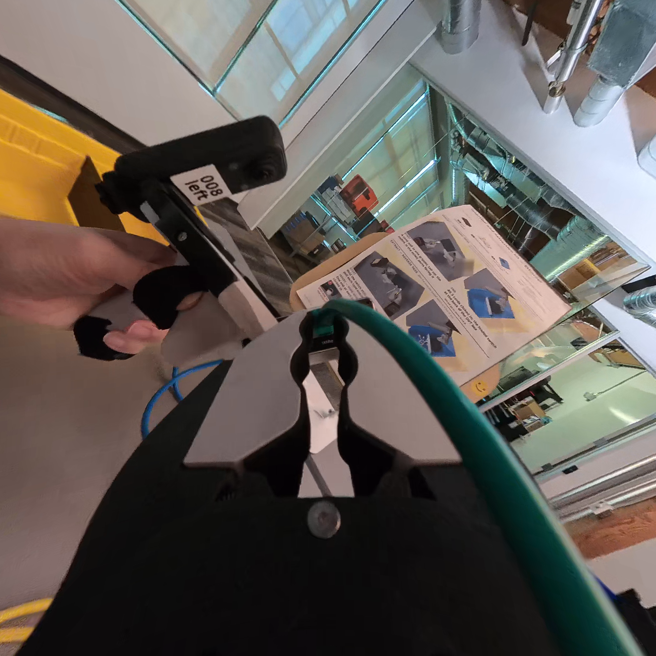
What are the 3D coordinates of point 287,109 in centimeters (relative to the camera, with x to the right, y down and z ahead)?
(-42.8, -231.5, 291.2)

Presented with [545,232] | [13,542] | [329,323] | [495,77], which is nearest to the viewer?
[329,323]

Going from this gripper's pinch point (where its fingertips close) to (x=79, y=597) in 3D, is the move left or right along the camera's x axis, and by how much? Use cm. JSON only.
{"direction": "left", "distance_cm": 3.9}

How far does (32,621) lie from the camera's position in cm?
17.7

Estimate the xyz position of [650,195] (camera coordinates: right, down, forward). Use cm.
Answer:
(233.7, -96.1, 199.3)

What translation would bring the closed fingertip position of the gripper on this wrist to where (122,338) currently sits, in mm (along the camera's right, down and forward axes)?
(-133, 14, 35)

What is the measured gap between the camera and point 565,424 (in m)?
3.820

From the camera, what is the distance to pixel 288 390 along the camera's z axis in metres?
0.083

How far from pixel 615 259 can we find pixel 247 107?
13.724ft

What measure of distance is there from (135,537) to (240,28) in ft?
10.855

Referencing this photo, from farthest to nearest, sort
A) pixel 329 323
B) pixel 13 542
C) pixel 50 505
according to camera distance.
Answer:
pixel 50 505 > pixel 13 542 > pixel 329 323

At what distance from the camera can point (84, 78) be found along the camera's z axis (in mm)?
1904

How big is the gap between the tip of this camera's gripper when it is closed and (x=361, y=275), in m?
0.370

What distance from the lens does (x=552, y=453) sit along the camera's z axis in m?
3.437

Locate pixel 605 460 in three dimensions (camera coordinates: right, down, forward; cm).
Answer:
(303.3, 144.5, 300.3)

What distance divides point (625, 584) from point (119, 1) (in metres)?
7.076

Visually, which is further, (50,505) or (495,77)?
(495,77)

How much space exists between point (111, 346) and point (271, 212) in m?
3.722

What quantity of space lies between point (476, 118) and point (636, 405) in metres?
3.757

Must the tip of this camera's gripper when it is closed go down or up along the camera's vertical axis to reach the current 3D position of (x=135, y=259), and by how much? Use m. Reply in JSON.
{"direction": "up", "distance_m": 0.032}

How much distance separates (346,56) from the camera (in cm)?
274.2

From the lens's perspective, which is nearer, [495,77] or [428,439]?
[428,439]

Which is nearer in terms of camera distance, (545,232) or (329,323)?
(329,323)

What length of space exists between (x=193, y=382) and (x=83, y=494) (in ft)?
0.556

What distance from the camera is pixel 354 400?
7.9 cm

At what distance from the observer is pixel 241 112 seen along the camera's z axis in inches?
105.45

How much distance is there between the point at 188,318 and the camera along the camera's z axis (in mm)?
153
